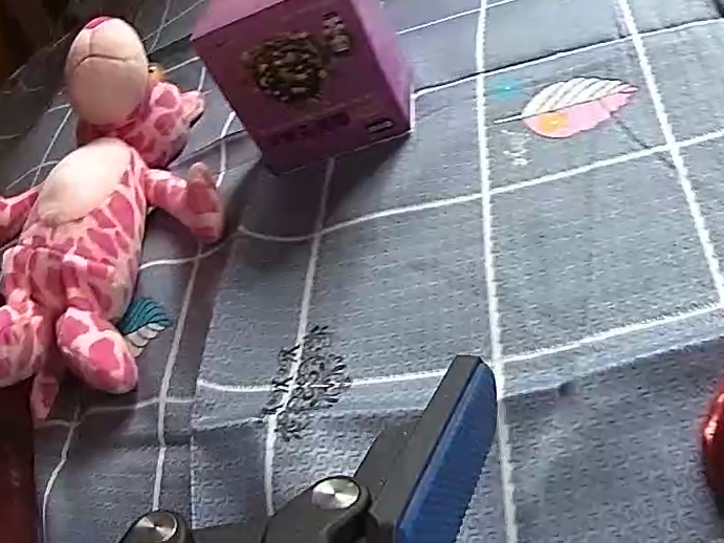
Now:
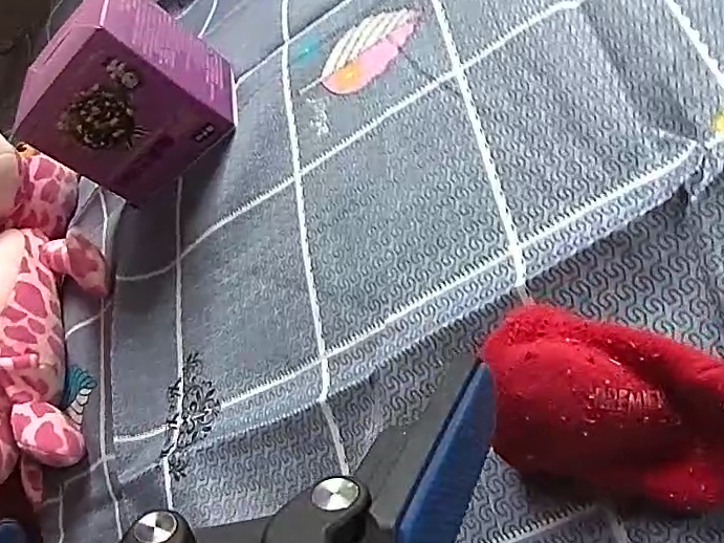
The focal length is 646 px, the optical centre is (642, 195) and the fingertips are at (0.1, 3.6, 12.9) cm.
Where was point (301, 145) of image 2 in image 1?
[493, 168]
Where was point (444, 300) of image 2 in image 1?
[651, 333]
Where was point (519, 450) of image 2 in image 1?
out of view
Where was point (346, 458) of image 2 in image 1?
[506, 459]
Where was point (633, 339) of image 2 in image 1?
out of view
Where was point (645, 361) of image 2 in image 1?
out of view
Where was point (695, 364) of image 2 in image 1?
out of view
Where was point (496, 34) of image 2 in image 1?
[712, 126]
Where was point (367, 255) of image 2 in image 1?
[564, 280]
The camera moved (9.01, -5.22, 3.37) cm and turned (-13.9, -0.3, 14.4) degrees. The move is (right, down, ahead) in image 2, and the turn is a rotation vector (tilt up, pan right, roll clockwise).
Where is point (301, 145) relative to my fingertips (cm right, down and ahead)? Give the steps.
Same point in image 1: (493, 168)
Lens distortion: too large to triangulate
Depth ≈ 31.3 cm
Right of the camera ≈ -18.4 cm
Down from the camera ≈ -2.7 cm
From the fingertips = (right, down, depth) - fingertips = (-18.4, -2.7, 31.3) - (0.1, 3.6, 12.9) = (-18.5, -6.3, 18.4) cm
If I closed now, would that point be between the fingertips? no
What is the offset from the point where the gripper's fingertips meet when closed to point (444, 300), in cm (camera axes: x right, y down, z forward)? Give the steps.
Same point in image 1: (651, 333)
Lens distortion: small
Without the rotation = (651, 333) rotated by (13.9, 0.3, -14.4) degrees = (668, 169)
Parallax in x = 668 - 444 = 224 px
Pixels from centre = 668 - 642 = 26 px
Depth = (focal length * move right - pixels from centre * move ahead) / parallax = (646 * 9.01 - 26 * 3.37) / 224 = (5820.46 - 87.62) / 224 = 5732.84 / 224 = 25.6 cm
Right of the camera ≈ -8.2 cm
Down from the camera ≈ 4.3 cm
From the fingertips = (right, down, depth) - fingertips = (-8.2, 4.3, 25.6) - (0.1, 3.6, 12.9) = (-8.3, 0.7, 12.7) cm
If I closed now, would that point be between the fingertips? no
